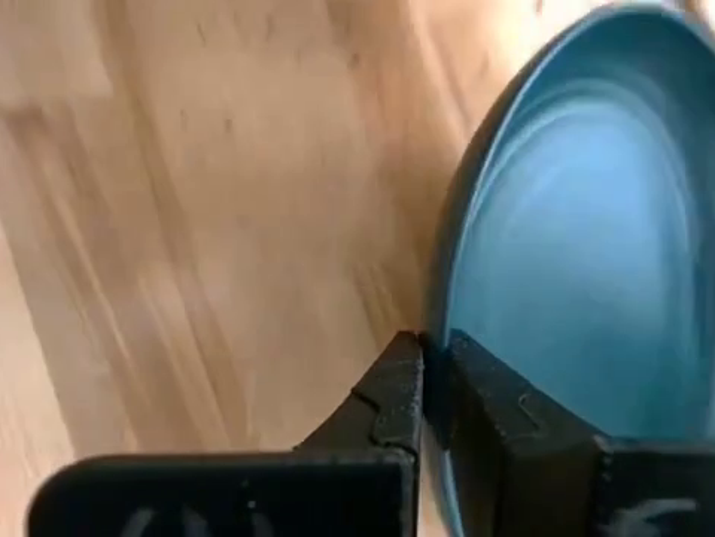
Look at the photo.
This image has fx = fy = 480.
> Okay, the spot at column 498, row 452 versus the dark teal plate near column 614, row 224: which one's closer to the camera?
the spot at column 498, row 452
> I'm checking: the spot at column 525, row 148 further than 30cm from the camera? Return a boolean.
false
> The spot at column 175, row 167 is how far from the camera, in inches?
about 7.0in
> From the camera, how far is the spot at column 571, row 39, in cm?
about 13.0cm
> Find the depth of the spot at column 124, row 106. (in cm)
about 17.7cm
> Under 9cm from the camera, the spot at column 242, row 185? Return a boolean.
false
